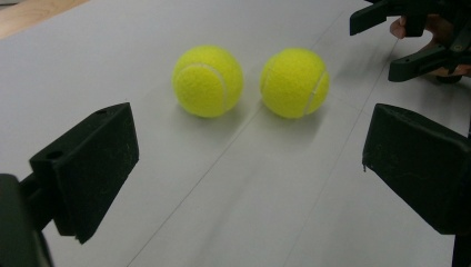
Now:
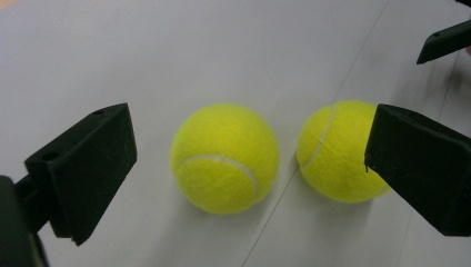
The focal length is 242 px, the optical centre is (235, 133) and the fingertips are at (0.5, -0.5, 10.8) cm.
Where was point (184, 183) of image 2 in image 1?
[179, 84]
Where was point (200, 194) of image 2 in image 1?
[188, 89]
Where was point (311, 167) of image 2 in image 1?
[265, 89]
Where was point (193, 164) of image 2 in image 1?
[186, 70]
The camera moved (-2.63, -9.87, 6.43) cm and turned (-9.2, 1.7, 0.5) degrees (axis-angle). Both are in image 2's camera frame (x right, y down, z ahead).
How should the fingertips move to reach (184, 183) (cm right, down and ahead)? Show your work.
In image 1: (179, 84)
Lens distortion: small
Corrected for the turn = (179, 84) rotated by (9.2, -1.7, -0.5) degrees = (168, 42)
Parallax in y = 42 − 183 = -141 px
Pixels from centre = 42 − 133 = -91 px
Depth = (focal length × move down − pixels from centre × move ahead) / parallax = (242 × (-9.87) − (-91) × 6.43) / (-141) = (-2388.54 − (-585.13)) / (-141) = -1803.41 / (-141) = 12.8 cm
Right of the camera = (x − centre x) × depth / focal length = (184 − 235) × 12.8 / 242 = -2.7 cm
Down from the camera = (y − centre y) × depth / focal length = (183 − 133) × 12.8 / 242 = 2.6 cm
From the fingertips = (right, down, depth) − fingertips = (-2.7, 2.6, 12.8) − (0.5, -0.5, 10.8) = (-3.2, 3.1, 2.0) cm
Between the fingers? no
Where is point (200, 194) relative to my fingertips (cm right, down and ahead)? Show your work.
In image 1: (188, 89)
Lens distortion: small
Corrected for the turn = (188, 89) rotated by (9.2, -1.7, -0.5) degrees = (178, 47)
Parallax in y = 47 − 194 = -147 px
Pixels from centre = 47 − 133 = -86 px
Depth = (focal length × move down − pixels from centre × move ahead) / parallax = (242 × (-9.87) − (-86) × 6.43) / (-147) = (-2388.54 − (-552.98)) / (-147) = -1835.56 / (-147) = 12.5 cm
Right of the camera = (x − centre x) × depth / focal length = (200 − 235) × 12.5 / 242 = -1.8 cm
Down from the camera = (y − centre y) × depth / focal length = (194 − 133) × 12.5 / 242 = 3.2 cm
From the fingertips = (right, down, depth) − fingertips = (-1.8, 3.2, 12.5) − (0.5, -0.5, 10.8) = (-2.3, 3.7, 1.7) cm
Between the fingers? no
